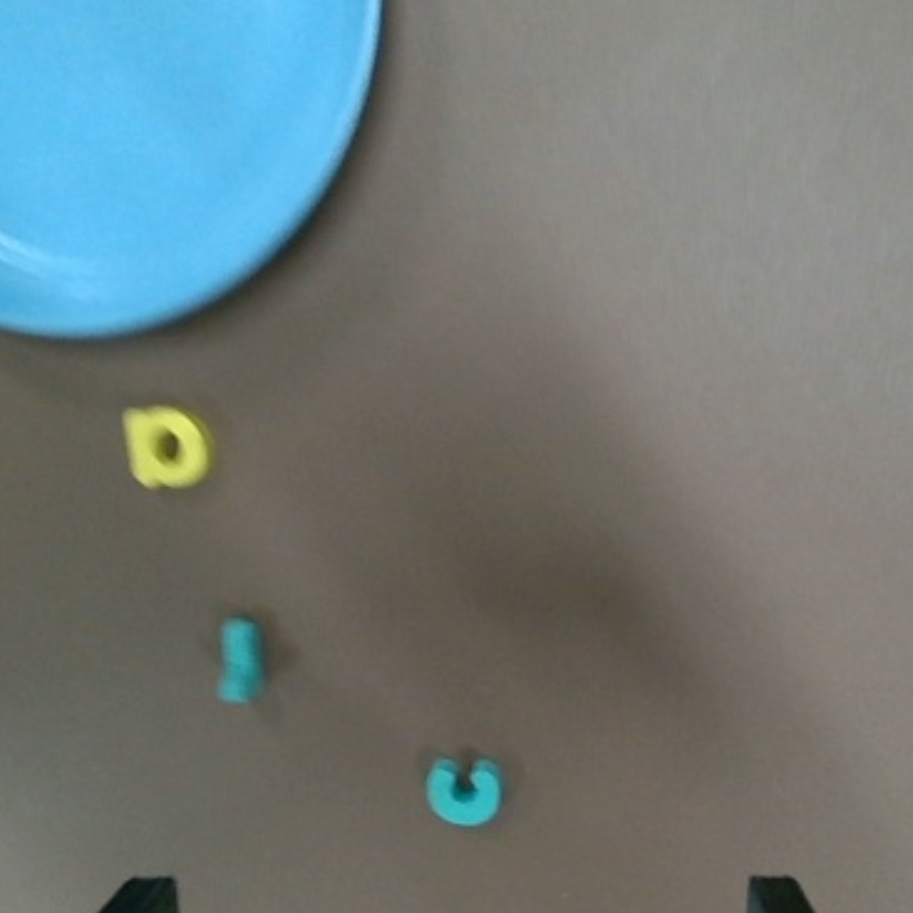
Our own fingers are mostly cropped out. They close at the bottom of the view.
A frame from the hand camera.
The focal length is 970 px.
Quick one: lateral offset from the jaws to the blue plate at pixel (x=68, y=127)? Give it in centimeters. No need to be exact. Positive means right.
-13
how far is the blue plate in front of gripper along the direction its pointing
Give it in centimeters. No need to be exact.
15
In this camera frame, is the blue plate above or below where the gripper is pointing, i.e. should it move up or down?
up
